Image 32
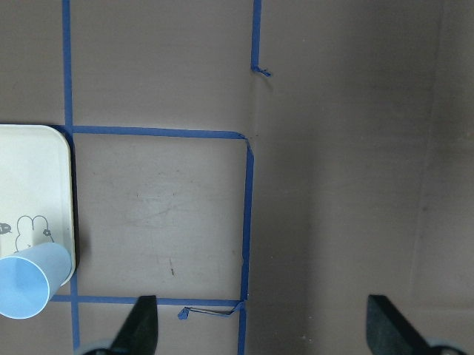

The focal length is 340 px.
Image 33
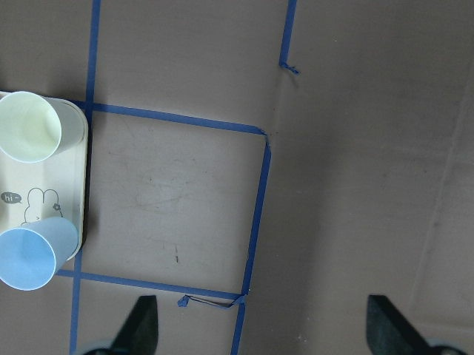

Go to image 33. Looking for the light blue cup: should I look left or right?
left
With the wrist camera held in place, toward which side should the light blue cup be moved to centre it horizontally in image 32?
right
